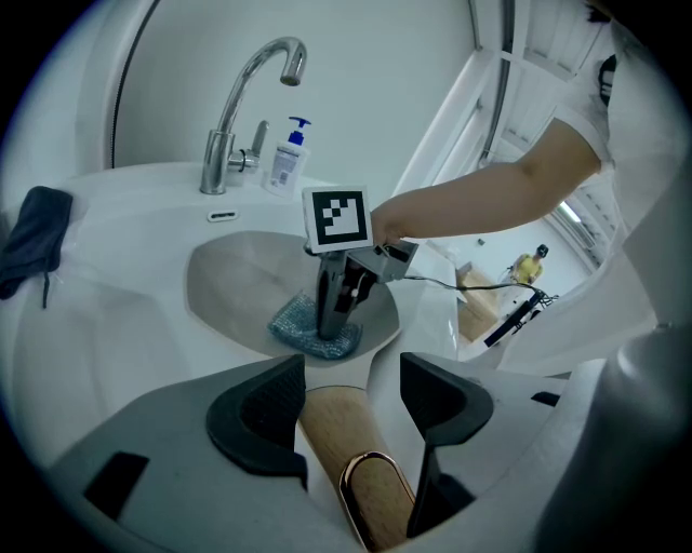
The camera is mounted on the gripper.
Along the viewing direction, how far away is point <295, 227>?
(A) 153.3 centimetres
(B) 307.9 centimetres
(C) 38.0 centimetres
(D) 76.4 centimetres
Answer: C
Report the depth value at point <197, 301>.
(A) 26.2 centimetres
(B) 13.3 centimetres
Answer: B
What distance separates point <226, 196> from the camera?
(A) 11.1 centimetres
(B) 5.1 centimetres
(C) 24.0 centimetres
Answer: C
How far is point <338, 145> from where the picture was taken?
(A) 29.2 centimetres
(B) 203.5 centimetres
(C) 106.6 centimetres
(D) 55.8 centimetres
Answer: D
